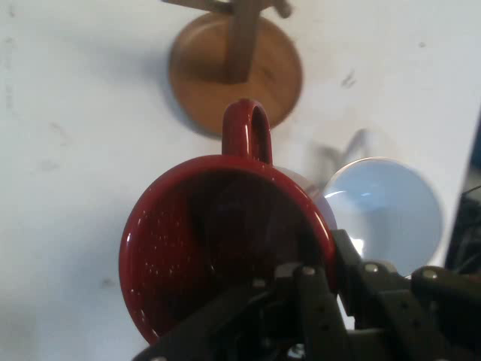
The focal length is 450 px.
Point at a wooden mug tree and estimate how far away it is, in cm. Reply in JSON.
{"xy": [231, 56], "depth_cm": 44.2}
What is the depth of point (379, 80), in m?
0.526
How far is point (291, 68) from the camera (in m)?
0.511
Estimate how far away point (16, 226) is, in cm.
45.1
